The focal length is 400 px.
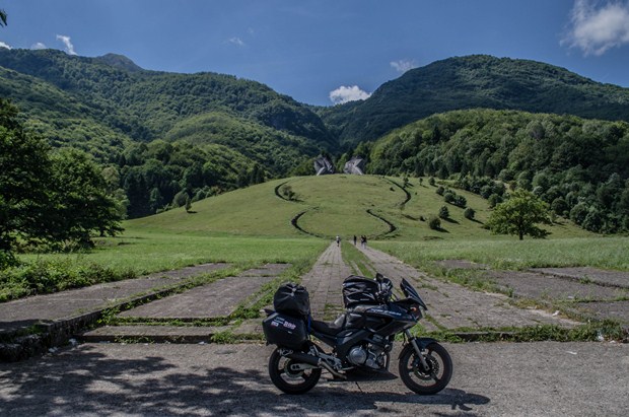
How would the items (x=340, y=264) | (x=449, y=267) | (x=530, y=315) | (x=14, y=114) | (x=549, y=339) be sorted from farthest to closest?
(x=340, y=264) → (x=449, y=267) → (x=14, y=114) → (x=530, y=315) → (x=549, y=339)

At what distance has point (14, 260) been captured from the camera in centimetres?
810

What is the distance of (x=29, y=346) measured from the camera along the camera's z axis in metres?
6.80

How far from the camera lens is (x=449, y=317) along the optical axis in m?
9.37

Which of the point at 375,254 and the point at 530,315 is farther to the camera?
the point at 375,254

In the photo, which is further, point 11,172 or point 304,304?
point 11,172

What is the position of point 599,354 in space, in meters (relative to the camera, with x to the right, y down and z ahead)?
(4.70, 2.41, 6.57)

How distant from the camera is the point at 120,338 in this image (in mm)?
7770

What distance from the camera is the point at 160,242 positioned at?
5059 cm

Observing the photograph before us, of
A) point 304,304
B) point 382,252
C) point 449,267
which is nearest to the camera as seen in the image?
point 304,304

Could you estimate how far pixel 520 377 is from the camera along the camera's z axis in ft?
18.3

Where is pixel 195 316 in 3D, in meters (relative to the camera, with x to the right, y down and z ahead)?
(-2.81, 2.54, 9.39)

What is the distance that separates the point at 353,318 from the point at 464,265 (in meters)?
20.5

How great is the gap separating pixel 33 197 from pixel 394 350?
1409 centimetres

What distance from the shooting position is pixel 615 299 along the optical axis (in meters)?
11.1

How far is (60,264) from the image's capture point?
15.4 m

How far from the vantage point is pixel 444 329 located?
316 inches

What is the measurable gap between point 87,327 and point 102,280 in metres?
7.50

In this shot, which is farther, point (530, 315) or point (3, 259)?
point (530, 315)

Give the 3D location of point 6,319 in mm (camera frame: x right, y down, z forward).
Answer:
(-6597, 2369, 8523)

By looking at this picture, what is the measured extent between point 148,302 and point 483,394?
9.31 meters

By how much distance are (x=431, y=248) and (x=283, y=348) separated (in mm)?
39500

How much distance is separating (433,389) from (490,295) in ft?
27.6
